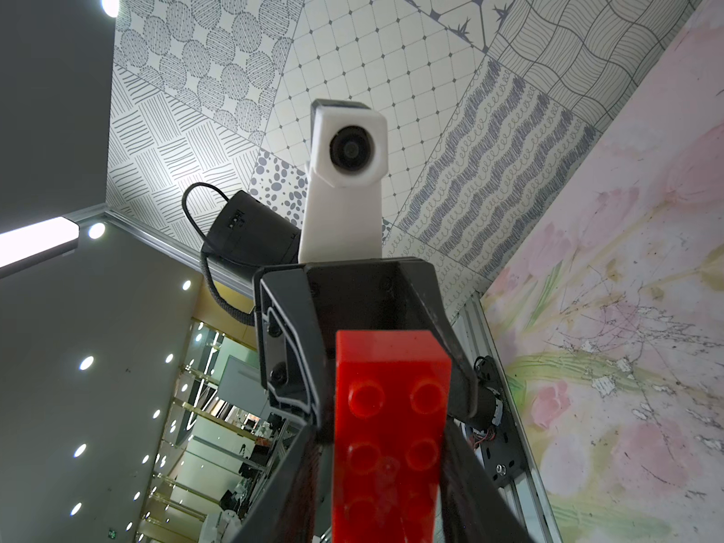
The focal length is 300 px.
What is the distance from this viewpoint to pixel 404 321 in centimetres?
16.2

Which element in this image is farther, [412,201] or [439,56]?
[412,201]

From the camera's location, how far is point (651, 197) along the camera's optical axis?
37.9cm

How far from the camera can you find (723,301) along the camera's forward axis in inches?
10.40

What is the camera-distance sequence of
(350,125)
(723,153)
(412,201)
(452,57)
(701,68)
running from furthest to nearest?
1. (412,201)
2. (452,57)
3. (701,68)
4. (723,153)
5. (350,125)

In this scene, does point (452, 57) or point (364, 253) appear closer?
point (364, 253)

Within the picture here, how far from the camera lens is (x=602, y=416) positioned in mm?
325

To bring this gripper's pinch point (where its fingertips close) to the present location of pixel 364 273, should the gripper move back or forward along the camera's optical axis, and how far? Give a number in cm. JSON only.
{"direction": "forward", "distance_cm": 6.7}

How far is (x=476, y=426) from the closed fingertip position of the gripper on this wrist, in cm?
45.3

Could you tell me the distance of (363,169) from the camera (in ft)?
0.49

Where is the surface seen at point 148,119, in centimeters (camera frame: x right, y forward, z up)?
(-46.4, 67.7, 31.0)

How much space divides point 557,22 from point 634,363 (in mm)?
528

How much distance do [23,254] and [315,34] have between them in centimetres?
67.0

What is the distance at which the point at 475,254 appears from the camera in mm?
700

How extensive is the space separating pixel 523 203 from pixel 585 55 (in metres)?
0.26

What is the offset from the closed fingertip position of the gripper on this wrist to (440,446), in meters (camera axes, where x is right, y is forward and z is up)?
(0.018, -0.010, 0.003)

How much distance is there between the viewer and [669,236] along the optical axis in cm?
33.5

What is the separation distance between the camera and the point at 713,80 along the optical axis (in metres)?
0.36

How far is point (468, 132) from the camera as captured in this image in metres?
0.59

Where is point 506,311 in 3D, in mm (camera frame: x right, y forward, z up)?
(282, 582, -73)

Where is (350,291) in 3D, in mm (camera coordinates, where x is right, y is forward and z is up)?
(-6, 164, -10)

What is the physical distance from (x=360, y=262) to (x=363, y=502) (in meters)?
0.10

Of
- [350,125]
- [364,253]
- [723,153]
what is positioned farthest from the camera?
[723,153]

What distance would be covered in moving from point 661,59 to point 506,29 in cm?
25.0

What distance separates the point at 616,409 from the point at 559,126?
48.4 cm

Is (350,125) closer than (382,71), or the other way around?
(350,125)

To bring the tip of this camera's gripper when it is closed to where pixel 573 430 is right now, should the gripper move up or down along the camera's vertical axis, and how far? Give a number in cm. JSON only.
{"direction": "down", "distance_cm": 12.6}
